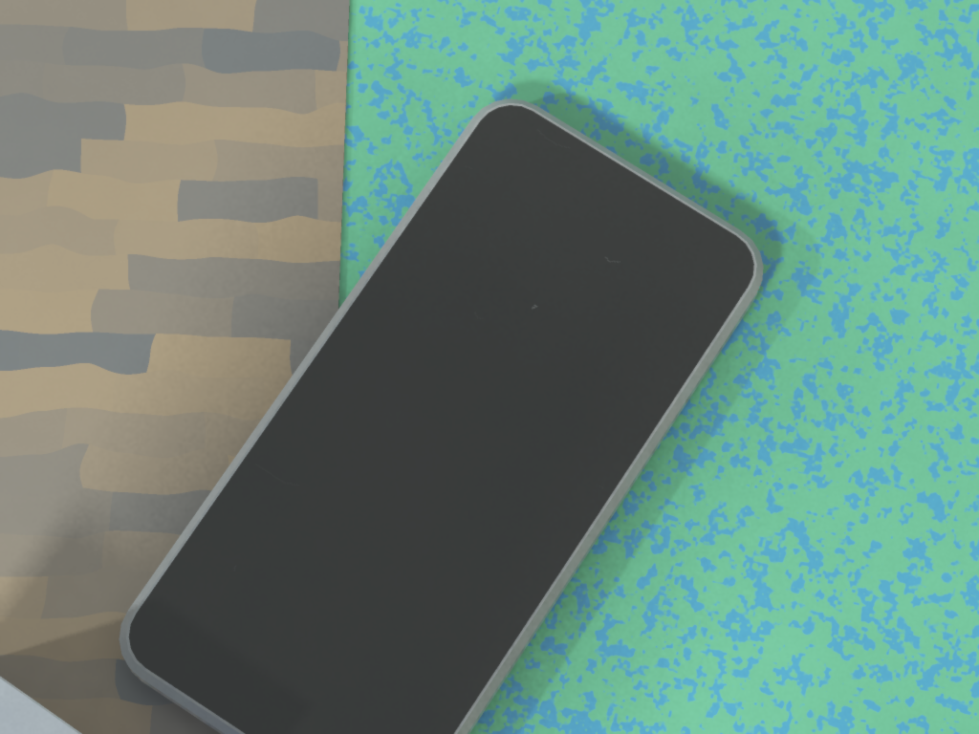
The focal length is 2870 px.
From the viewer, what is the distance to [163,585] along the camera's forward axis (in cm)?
55.9

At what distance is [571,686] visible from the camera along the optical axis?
564mm

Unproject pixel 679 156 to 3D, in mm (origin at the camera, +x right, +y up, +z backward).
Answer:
(39, 44, -595)

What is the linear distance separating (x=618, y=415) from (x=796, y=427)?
3.8cm

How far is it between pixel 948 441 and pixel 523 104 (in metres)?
0.110

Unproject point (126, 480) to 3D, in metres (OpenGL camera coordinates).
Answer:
(-0.072, -0.023, -0.573)

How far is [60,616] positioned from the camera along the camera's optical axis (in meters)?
0.565

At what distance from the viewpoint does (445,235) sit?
58.0 cm

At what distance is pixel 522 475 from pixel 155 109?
0.363 feet

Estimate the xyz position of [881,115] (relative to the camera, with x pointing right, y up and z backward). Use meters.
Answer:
(0.082, 0.053, -0.598)

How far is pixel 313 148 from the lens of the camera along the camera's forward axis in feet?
1.947

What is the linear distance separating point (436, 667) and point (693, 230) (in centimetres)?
10.3

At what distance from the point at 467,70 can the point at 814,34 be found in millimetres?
73

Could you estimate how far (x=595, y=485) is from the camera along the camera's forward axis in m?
0.566

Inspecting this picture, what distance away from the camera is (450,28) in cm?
60.2

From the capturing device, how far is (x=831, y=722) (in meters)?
0.563

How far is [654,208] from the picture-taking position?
58.2cm
